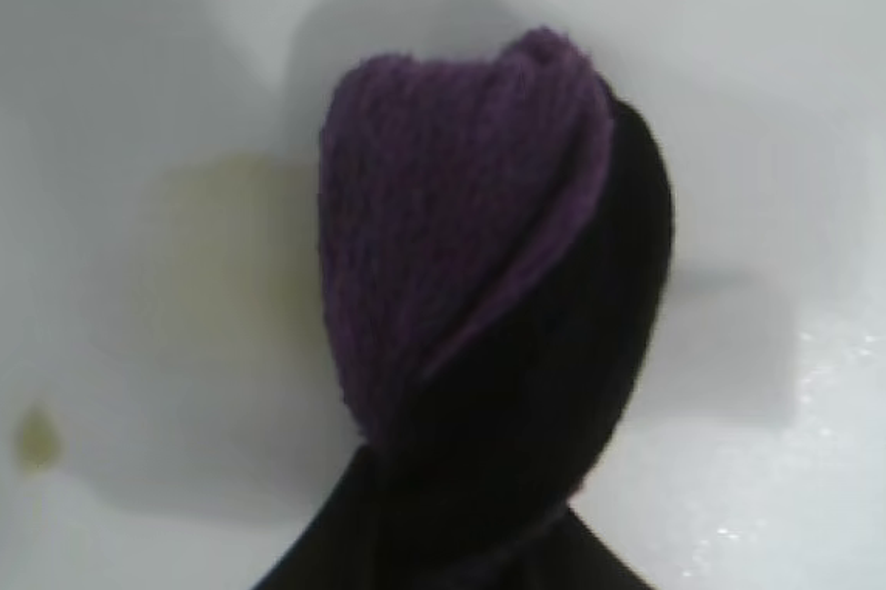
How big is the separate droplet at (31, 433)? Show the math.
Real size: about 1.1 cm
Edges: (23, 414), (47, 470)
Size in the image = sqrt((47 - 23)^2 + (470 - 414)^2) = 61 px
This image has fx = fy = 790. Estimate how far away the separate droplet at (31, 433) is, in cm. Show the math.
Distance = focal length * real size / size in the image = 790 * 1.1 / 61 = 14.2 cm
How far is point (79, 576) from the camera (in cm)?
14.6
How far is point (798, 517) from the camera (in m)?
0.13
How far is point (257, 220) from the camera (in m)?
0.13
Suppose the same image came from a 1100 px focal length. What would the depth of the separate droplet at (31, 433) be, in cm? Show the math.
Distance = focal length * real size / size in the image = 1100 * 1.1 / 61 = 19.8 cm
